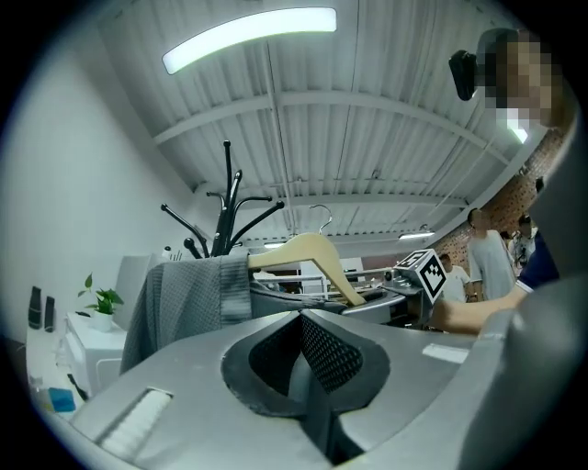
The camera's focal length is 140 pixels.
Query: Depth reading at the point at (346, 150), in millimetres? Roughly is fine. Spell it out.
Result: one thousand four hundred sixty-three millimetres
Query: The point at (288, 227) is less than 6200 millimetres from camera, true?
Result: yes
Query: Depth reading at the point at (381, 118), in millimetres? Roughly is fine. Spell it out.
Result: one thousand sixty-eight millimetres
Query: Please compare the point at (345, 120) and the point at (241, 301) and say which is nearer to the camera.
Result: the point at (241, 301)
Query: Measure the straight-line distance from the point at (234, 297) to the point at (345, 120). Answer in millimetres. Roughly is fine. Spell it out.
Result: one thousand seven hundred forty-one millimetres
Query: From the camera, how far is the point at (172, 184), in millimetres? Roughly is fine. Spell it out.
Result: one thousand three hundred two millimetres
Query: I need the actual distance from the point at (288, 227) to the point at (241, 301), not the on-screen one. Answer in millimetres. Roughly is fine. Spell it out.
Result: two thousand nine hundred five millimetres
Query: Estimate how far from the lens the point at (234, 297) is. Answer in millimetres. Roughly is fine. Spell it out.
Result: one hundred fifty-four millimetres
